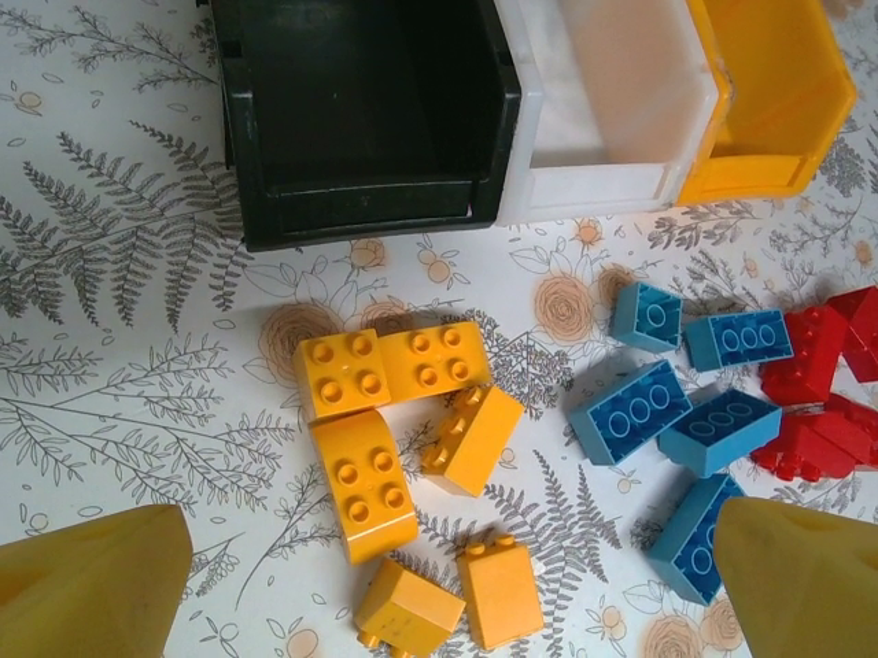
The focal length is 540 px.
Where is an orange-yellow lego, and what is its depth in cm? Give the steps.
Pixel: (473, 437)
Edge pixels: (447, 482), (501, 390)
Apparent size = sqrt((501 - 447)^2 + (482 - 390)^2) = 107 px
Actual size: about 4.8 cm
Distance = focal length * actual size / apparent size = 540 * 4.8 / 107 = 24.2 cm
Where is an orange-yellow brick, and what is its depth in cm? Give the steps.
Pixel: (354, 444)
Edge pixels: (332, 495), (403, 474)
Apparent size = sqrt((403 - 332)^2 + (495 - 474)^2) = 74 px
Actual size: about 3.2 cm
Distance = focal length * actual size / apparent size = 540 * 3.2 / 74 = 23.4 cm
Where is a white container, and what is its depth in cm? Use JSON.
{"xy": [620, 95], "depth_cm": 32.4}
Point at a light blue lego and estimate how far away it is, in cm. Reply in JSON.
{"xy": [638, 407], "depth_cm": 29.0}
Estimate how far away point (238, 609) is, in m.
0.218
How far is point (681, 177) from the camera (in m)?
0.303
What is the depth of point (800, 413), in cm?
35.3
